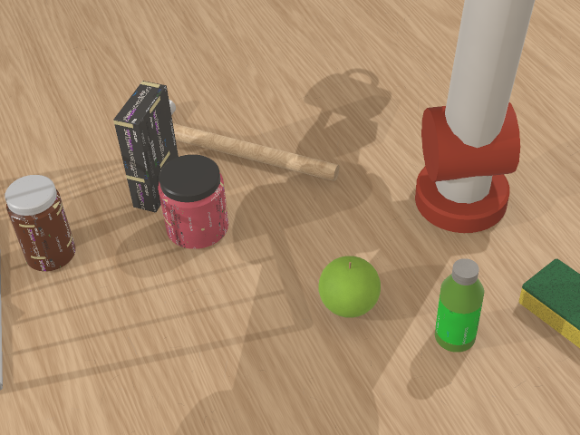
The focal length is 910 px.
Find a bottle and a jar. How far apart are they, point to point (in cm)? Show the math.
Bottle: pixel (459, 307), depth ≈ 106.2 cm
Jar: pixel (40, 222), depth ≈ 116.7 cm
Offset across the image ≈ 53.0 cm
Depth offset = 116.7 - 106.2 = 10.5 cm
Distance = √(offset across the image² + depth offset²) = √(53.0² + 10.5²) = 54.0 cm
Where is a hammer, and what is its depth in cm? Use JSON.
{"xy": [255, 151], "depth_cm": 136.2}
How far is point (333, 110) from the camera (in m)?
1.458
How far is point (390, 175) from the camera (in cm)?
134.8
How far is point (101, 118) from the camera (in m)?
1.465
